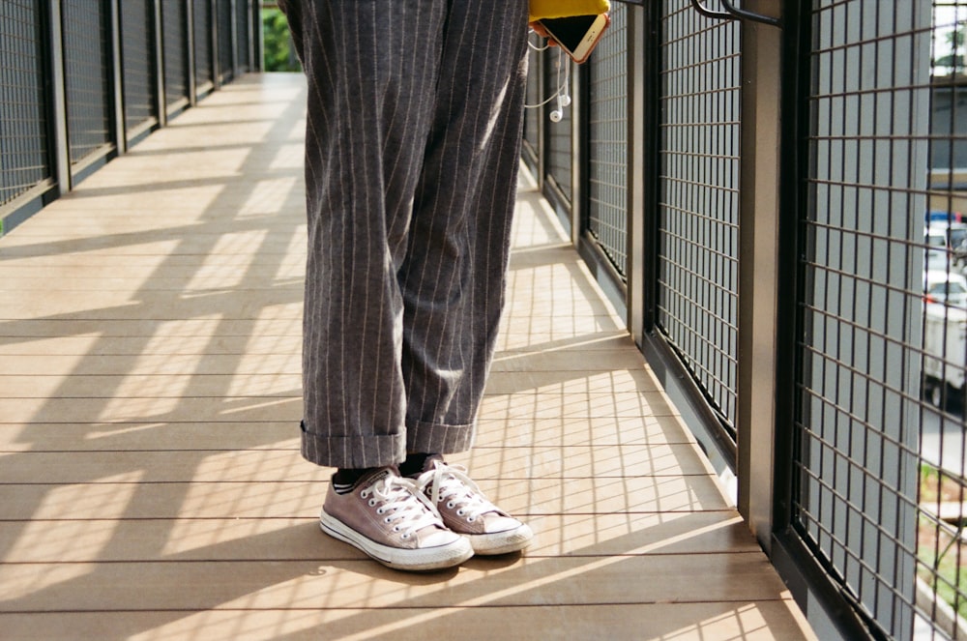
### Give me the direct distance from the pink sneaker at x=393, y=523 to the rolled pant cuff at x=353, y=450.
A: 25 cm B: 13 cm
B

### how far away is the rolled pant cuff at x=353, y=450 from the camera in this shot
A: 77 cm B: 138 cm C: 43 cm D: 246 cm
D

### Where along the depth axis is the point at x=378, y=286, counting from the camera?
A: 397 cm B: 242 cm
B

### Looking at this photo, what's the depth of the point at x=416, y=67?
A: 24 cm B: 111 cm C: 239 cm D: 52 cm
C

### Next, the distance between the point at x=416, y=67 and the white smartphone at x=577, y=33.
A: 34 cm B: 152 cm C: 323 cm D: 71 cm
A

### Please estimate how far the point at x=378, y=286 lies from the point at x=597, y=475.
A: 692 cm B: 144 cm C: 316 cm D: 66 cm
D

